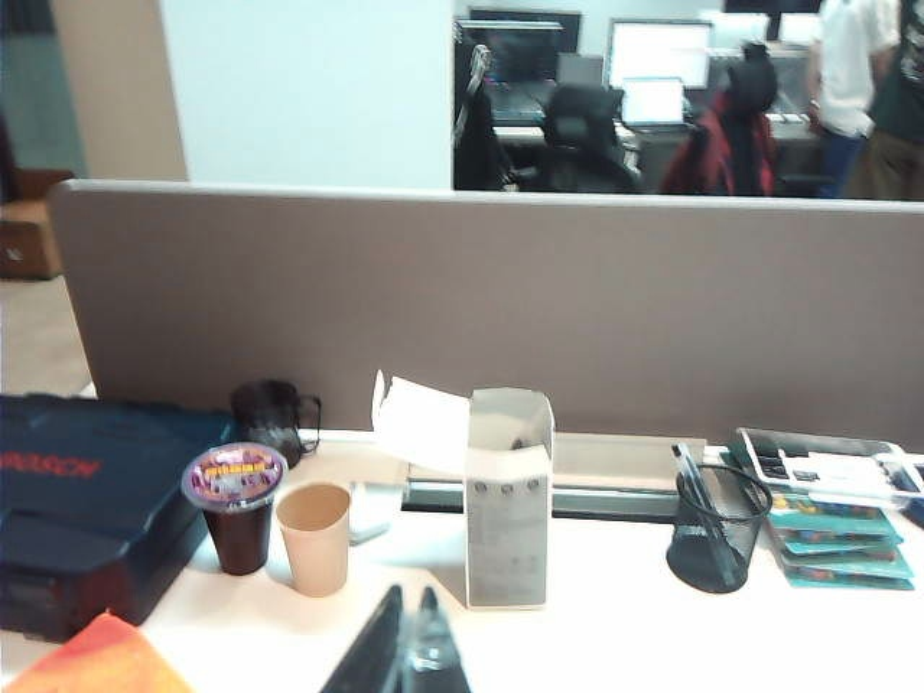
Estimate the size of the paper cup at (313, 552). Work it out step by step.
Physical span ≈ 10.7 cm
Endpoints: (313, 484), (313, 595)
Span in the image = 595 - 484 = 111 px
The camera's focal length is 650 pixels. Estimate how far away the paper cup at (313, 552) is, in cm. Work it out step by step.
Distance from the camera = focal length * physical span / span in the image = 650 * 10.7 / 111 = 62.7 cm
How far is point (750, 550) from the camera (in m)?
0.659
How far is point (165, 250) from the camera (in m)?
0.762
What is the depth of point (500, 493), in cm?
57.4
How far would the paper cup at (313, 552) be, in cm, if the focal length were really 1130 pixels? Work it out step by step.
Distance from the camera = focal length * physical span / span in the image = 1130 * 10.7 / 111 = 108.9 cm
